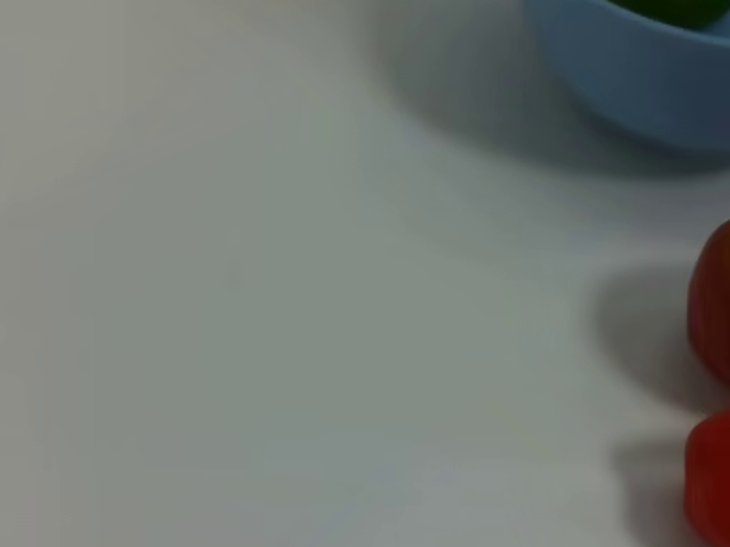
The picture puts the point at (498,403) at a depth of 0.431 m.
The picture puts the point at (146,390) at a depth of 0.428 m.
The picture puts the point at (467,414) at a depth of 0.427 m.
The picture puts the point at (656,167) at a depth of 0.527 m.
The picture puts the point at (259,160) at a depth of 0.517 m.
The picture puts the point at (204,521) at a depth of 0.391 m.
